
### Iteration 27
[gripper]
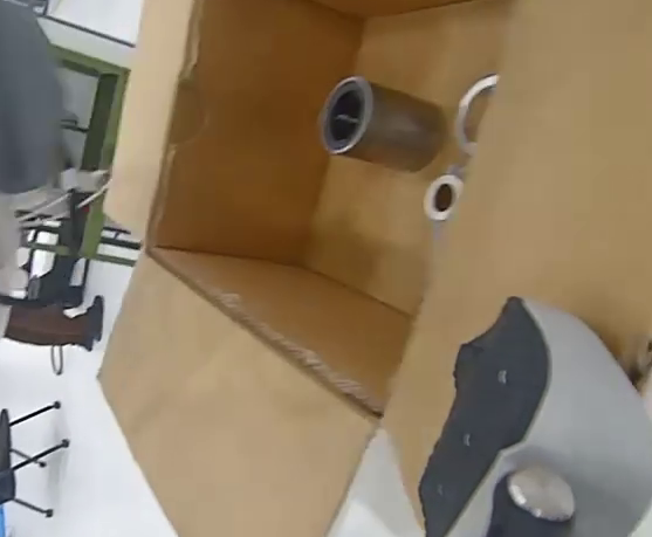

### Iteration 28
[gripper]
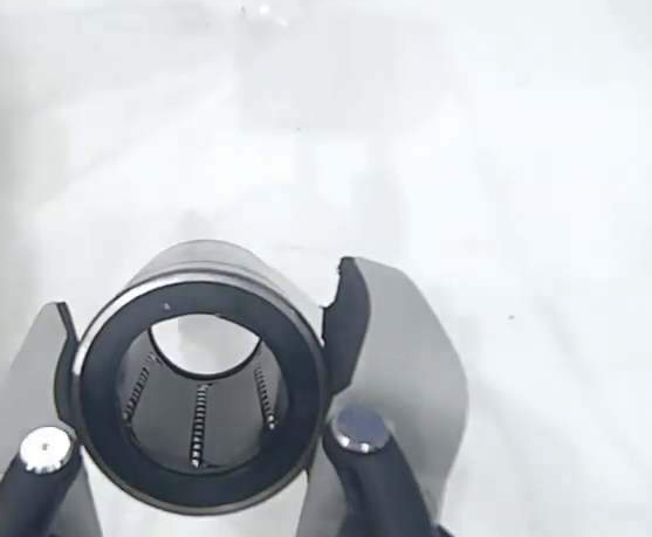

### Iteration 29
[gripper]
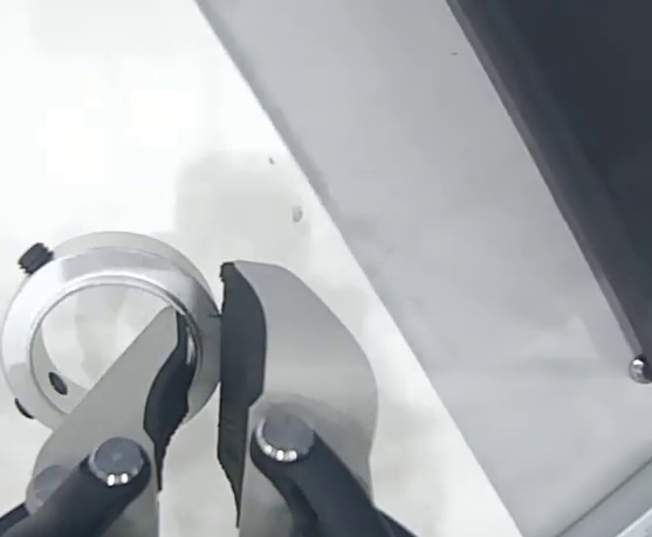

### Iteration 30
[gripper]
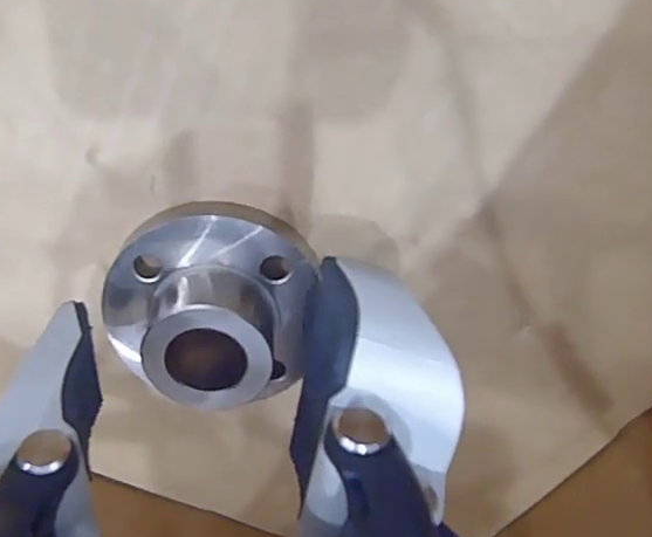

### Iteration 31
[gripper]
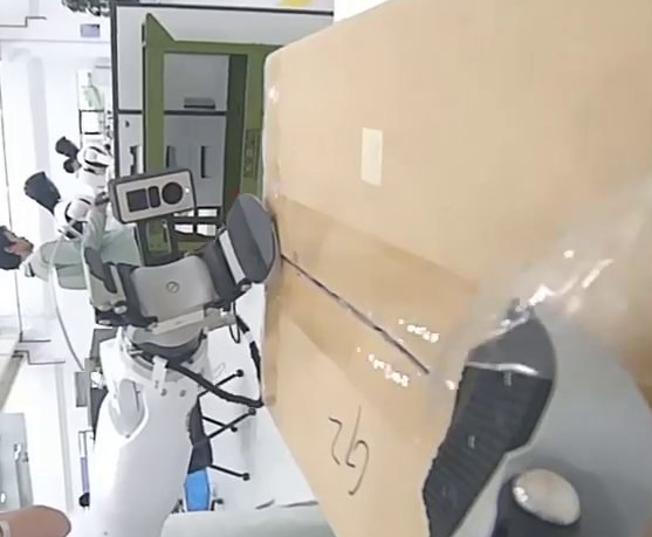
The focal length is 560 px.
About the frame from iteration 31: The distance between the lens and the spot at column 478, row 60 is 161 mm.
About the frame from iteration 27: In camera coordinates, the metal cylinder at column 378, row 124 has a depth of 387 mm.
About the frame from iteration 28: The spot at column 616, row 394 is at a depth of 210 mm.
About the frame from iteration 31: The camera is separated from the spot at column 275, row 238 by 358 mm.
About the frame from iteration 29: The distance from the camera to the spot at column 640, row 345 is 755 mm.
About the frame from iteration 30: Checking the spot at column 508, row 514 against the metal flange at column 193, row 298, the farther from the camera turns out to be the spot at column 508, row 514.
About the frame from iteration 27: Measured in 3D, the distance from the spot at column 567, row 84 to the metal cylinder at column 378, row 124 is 231 mm.
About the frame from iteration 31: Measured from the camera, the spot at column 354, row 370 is 262 mm away.
